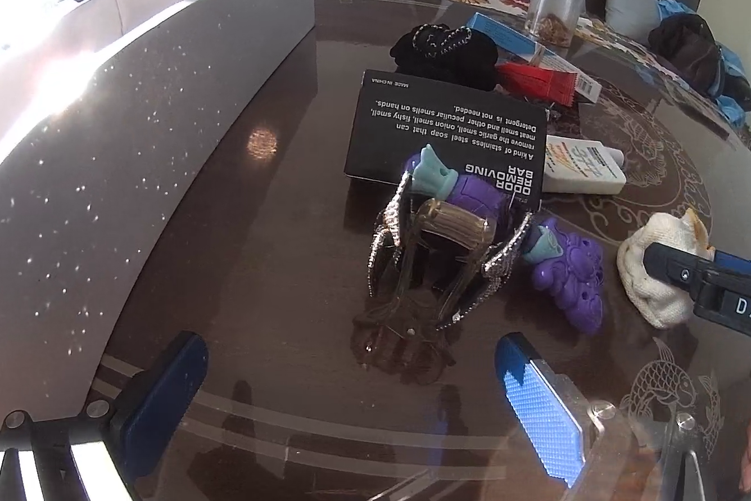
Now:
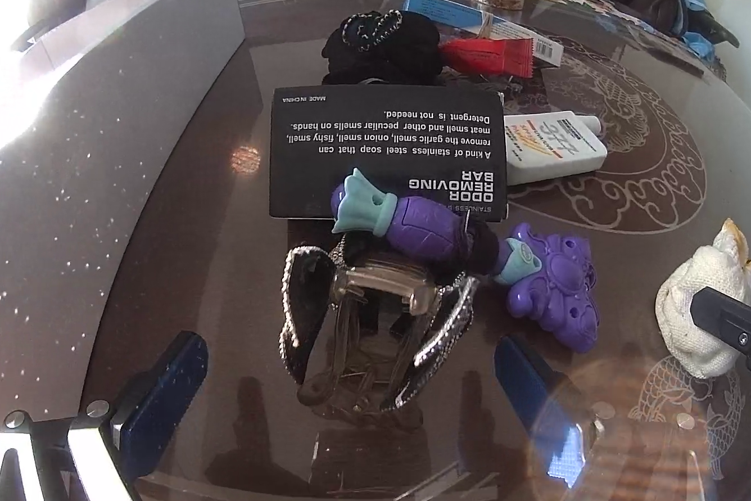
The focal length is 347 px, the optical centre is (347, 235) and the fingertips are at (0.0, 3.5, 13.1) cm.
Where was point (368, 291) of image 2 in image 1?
[428, 240]
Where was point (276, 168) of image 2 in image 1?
[358, 134]
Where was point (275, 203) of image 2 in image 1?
[352, 163]
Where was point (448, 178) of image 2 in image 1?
[497, 169]
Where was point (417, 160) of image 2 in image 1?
[475, 150]
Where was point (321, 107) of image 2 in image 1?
[403, 92]
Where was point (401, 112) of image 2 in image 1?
[467, 109]
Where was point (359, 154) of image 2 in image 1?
[429, 136]
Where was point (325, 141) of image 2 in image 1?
[402, 120]
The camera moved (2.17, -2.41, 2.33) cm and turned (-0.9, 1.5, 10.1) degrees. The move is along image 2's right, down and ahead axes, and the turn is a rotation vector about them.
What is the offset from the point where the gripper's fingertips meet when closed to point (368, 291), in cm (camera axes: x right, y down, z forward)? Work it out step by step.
Same point in image 1: (428, 240)
Lens distortion: small
Corrected for the turn = (428, 240) rotated by (0.9, -1.5, -10.1) degrees = (418, 221)
Disparity in y = 221 - 291 = -70 px
Pixels from centre = 221 - 235 = -14 px
Depth = (focal length × move down - pixels from centre × move ahead) / disparity = (347 × (-2.41) - (-14) × 2.33) / (-70) = (-836.27 - (-32.62)) / (-70) = -803.65 / (-70) = 11.5 cm
Right of the camera = (x - centre x) × depth / focal length = (368 - 347) × 11.5 / 347 = 0.7 cm
Down from the camera = (y - centre y) × depth / focal length = (291 - 235) × 11.5 / 347 = 1.9 cm
From the fingertips = (right, down, depth) - fingertips = (0.7, 1.9, 11.5) - (0.0, 3.5, 13.1) = (0.7, -1.6, -1.6) cm
Between the fingers? no
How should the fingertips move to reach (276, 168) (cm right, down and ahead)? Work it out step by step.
Same point in image 1: (358, 134)
Lens distortion: small
Corrected for the turn = (358, 134) rotated by (0.9, -1.5, -10.1) degrees = (331, 129)
Disparity in x = 331 - 276 = 55 px
Pixels from centre = 331 - 347 = -16 px
Depth = (focal length × move right - pixels from centre × move ahead) / disparity = (347 × 2.17 - (-16) × 2.33) / 55 = (752.99 - (-37.28)) / 55 = 790.27 / 55 = 14.4 cm
Right of the camera = (x - centre x) × depth / focal length = (276 - 347) × 14.4 / 347 = -2.9 cm
Down from the camera = (y - centre y) × depth / focal length = (168 - 235) × 14.4 / 347 = -2.8 cm
From the fingertips = (right, down, depth) - fingertips = (-2.9, -2.8, 14.4) - (0.0, 3.5, 13.1) = (-2.9, -6.3, 1.3) cm
Between the fingers? no
